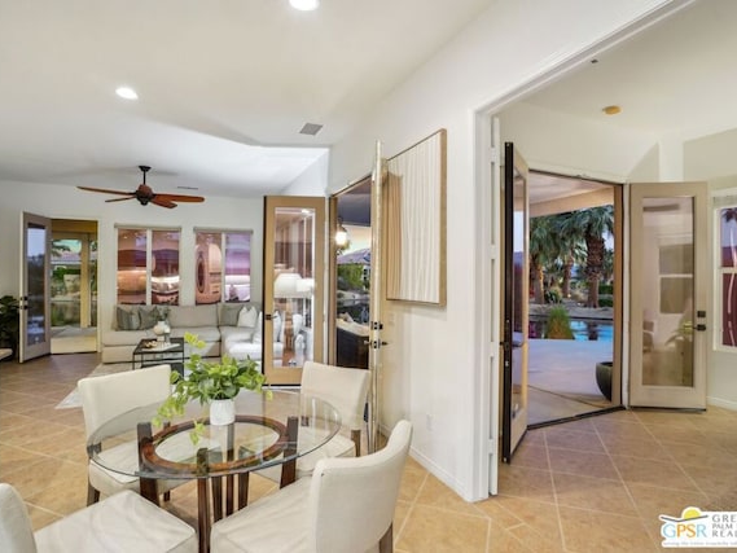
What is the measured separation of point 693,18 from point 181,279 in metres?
7.63

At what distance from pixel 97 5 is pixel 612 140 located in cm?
435

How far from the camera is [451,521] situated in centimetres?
222

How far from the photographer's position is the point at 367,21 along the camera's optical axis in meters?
2.37

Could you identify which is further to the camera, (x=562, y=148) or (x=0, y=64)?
(x=562, y=148)

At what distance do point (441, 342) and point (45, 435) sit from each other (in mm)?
3355

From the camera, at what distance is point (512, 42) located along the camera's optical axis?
7.03 ft

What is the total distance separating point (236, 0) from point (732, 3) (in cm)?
274

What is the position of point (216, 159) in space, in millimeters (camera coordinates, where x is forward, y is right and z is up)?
(5215, -1979, 1521)

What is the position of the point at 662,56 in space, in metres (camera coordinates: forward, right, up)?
(2.78, 2.01, 1.51)

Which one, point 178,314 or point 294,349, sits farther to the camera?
point 178,314

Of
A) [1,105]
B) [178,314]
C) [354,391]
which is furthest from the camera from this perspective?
[178,314]

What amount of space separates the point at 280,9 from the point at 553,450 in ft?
11.8

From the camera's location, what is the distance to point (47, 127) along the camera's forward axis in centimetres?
409

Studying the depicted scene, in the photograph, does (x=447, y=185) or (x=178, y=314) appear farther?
(x=178, y=314)

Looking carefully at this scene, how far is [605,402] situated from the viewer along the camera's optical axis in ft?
14.5

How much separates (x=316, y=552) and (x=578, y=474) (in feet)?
7.61

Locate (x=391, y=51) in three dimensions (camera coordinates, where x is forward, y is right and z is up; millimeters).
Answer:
(2713, 156, 1521)

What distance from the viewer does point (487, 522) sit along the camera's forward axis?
222 centimetres

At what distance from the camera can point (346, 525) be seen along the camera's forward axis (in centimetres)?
122

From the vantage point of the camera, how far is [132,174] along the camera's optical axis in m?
6.03

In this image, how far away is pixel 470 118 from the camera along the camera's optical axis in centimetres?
241

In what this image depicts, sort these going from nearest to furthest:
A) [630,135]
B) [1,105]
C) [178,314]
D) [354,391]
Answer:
[354,391], [1,105], [630,135], [178,314]
